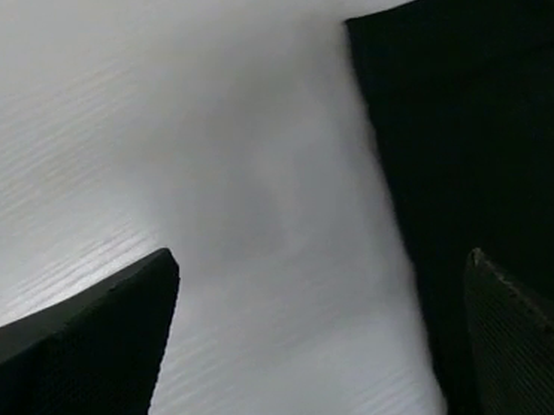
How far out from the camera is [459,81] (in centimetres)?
26.8

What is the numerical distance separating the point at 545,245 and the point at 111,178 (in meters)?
0.204

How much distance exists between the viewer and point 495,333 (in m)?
0.113

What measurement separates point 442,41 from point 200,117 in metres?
0.117

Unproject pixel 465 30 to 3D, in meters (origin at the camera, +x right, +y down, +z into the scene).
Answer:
(0.089, -0.083, 0.267)

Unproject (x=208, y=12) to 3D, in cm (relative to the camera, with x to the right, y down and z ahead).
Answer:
(-3.0, -8.6, 26.0)

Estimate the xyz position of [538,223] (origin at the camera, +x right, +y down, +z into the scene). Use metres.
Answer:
(0.126, 0.008, 0.272)

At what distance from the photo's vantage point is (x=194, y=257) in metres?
0.268

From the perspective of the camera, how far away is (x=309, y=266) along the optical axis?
27.2cm

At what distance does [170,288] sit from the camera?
0.492ft

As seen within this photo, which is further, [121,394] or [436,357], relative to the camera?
[436,357]

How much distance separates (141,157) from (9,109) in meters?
0.057

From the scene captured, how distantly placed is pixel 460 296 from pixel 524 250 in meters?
0.039

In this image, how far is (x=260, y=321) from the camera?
27.3cm

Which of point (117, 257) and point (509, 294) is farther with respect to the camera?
point (117, 257)

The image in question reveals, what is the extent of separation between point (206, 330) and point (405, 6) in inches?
6.86

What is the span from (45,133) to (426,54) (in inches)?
6.77

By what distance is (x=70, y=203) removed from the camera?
10.33 inches

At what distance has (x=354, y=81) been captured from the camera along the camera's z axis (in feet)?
0.876

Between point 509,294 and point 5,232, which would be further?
point 5,232

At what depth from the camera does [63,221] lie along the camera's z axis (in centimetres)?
26.3
